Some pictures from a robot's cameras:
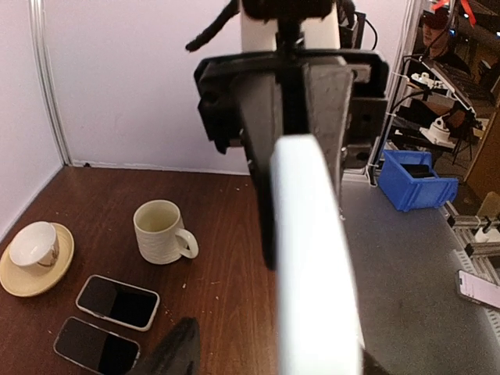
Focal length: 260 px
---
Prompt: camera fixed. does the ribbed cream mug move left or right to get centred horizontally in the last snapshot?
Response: right

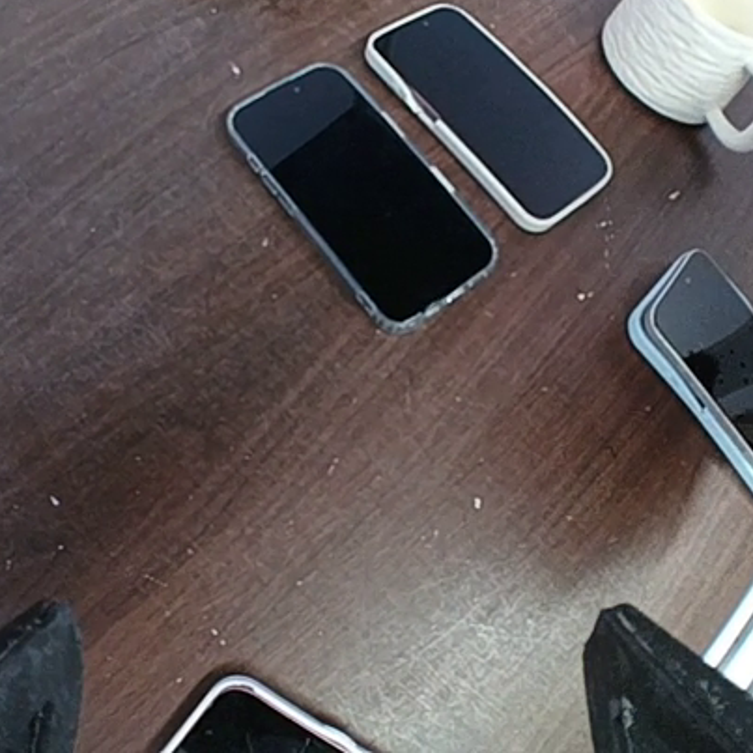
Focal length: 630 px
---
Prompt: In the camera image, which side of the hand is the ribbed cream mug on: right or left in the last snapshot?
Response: right

